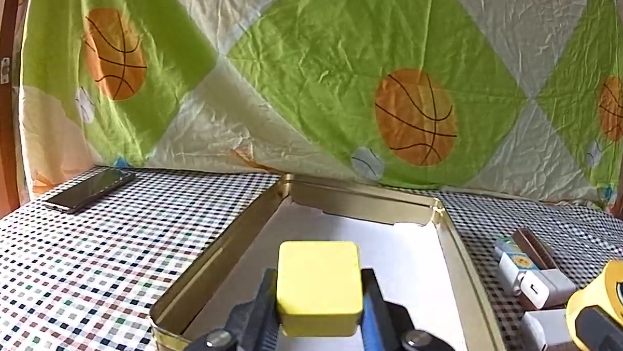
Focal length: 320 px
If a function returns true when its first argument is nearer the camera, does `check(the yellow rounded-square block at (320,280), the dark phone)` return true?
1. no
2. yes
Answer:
2
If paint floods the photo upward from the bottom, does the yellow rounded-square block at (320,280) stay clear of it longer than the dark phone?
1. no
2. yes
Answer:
1
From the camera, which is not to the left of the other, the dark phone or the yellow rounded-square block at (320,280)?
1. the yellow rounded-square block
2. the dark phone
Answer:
1
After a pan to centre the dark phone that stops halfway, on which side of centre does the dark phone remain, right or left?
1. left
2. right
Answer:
1
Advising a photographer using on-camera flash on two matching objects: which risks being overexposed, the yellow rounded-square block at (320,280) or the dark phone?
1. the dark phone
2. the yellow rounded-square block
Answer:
2
